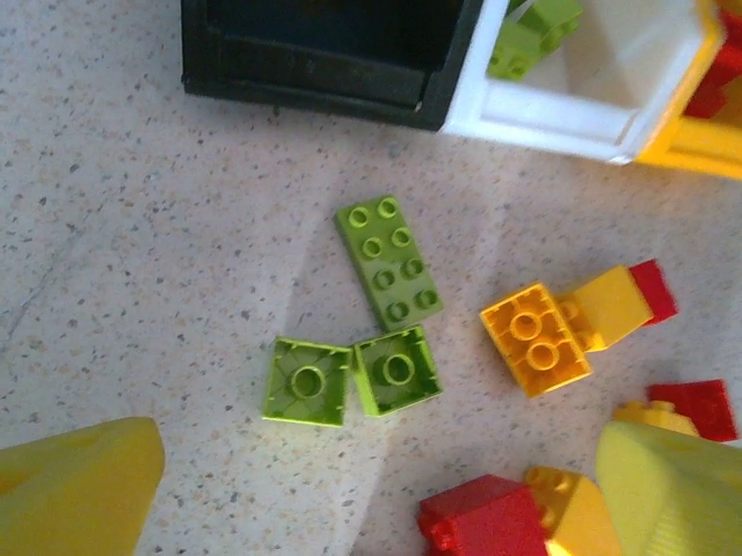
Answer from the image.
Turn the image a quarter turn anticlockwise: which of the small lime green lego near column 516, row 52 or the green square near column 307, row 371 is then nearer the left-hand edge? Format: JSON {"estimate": "the small lime green lego"}
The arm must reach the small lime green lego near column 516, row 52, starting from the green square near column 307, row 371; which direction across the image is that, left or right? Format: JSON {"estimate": "right"}
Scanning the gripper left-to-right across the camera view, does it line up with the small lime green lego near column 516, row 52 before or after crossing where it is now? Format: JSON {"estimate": "after"}
